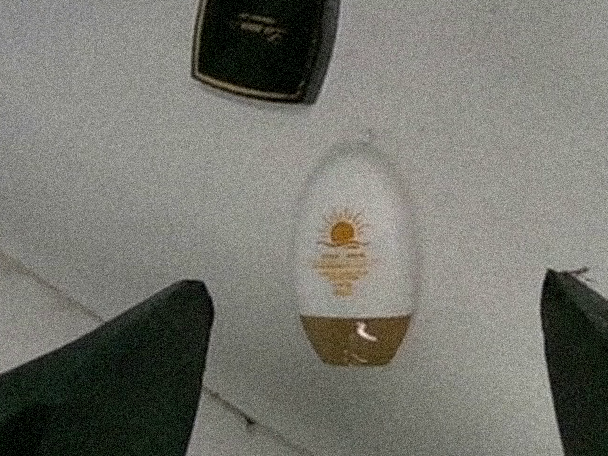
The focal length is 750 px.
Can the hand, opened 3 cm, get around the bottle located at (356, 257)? no
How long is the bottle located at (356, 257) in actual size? around 10.5 cm
